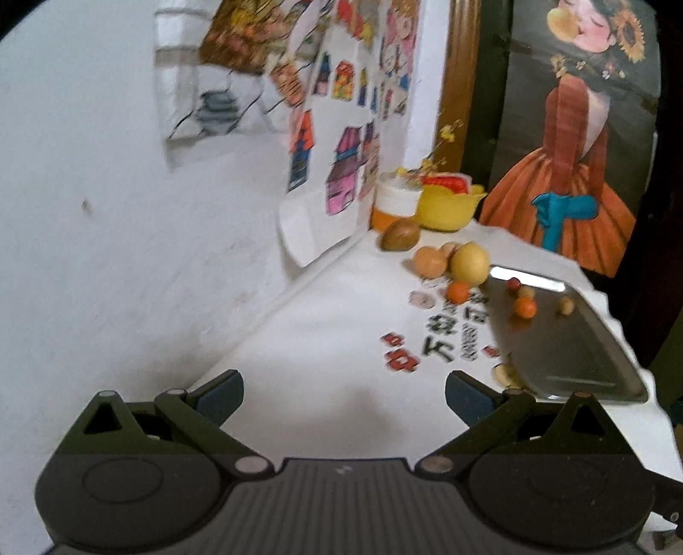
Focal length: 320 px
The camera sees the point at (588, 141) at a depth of 69.9 centimetres.
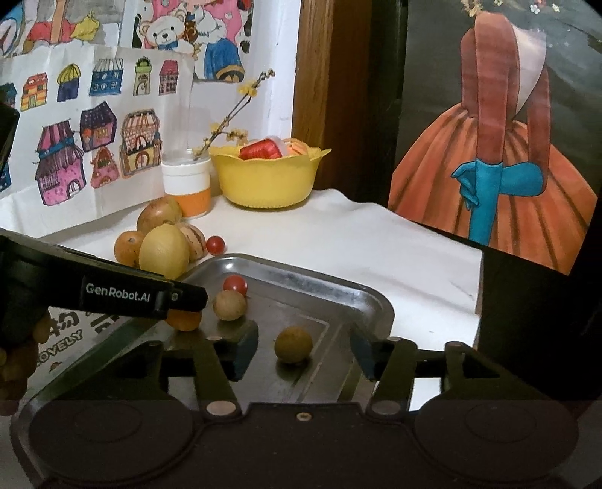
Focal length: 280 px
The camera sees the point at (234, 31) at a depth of 40.4 centimetres.
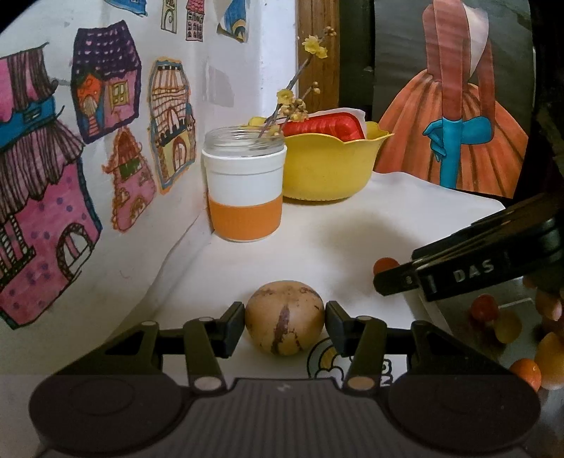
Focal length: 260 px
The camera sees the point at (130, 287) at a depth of 13.7 centimetres.
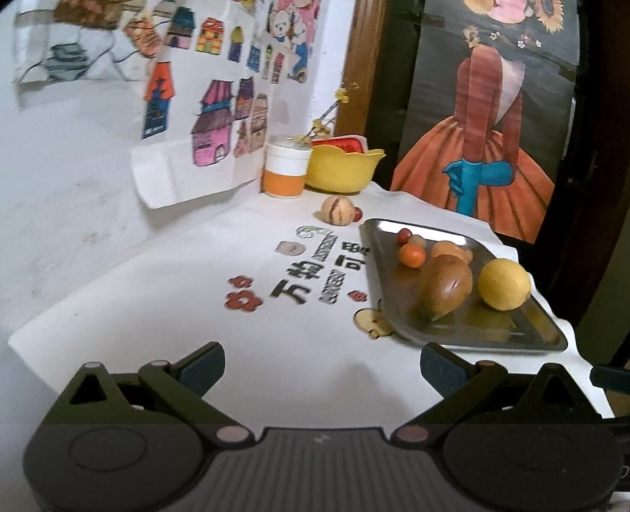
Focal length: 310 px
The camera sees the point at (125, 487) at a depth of 3.6 centimetres.
